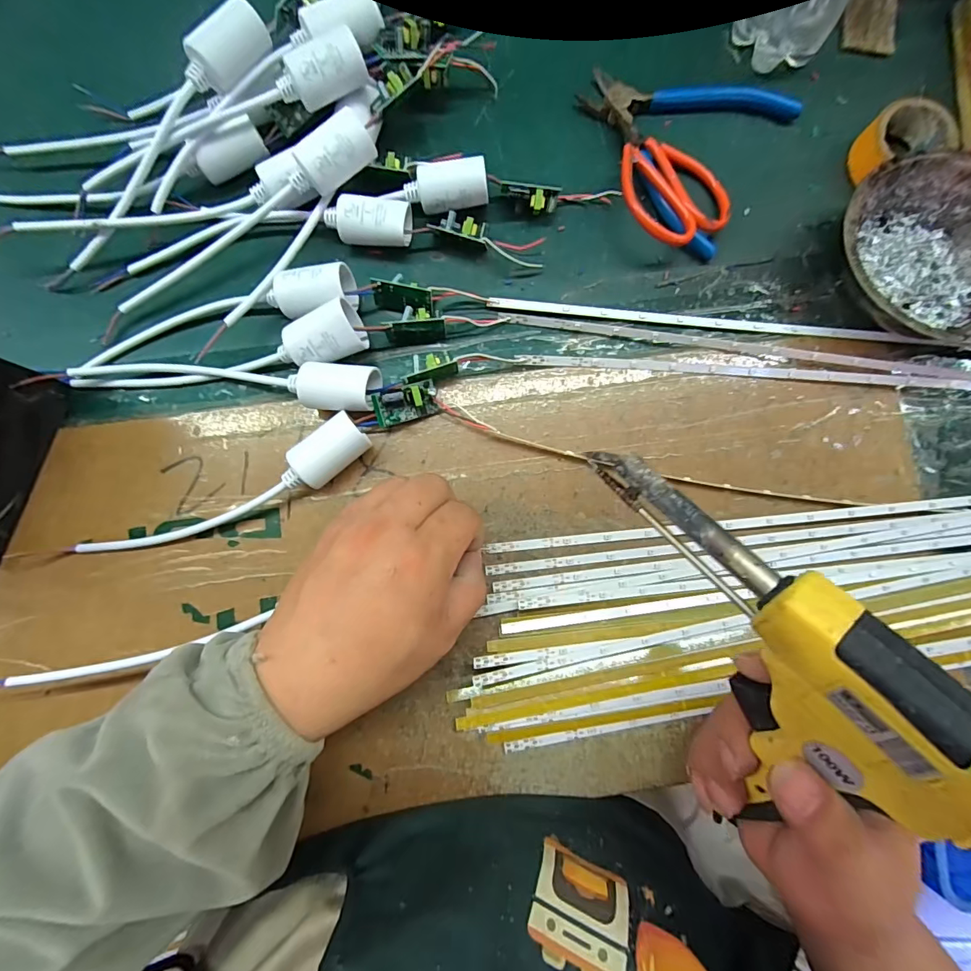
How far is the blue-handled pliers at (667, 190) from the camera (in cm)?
30.5
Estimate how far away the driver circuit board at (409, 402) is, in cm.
27.1
